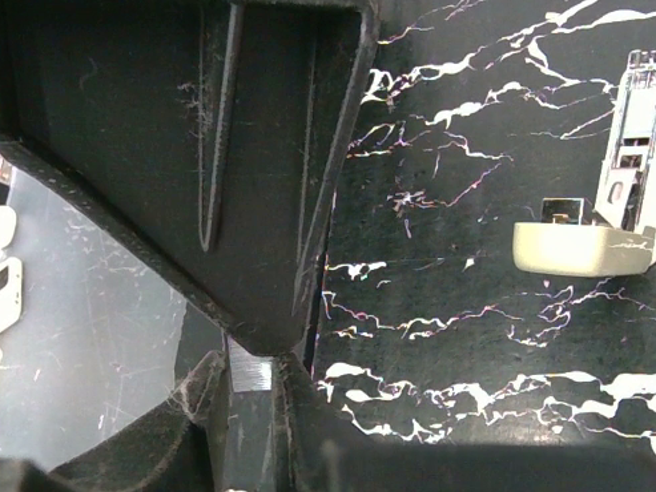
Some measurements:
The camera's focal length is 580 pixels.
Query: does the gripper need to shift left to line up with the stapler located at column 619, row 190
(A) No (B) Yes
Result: A
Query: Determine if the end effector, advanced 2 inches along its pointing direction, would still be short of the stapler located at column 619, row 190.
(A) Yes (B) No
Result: A
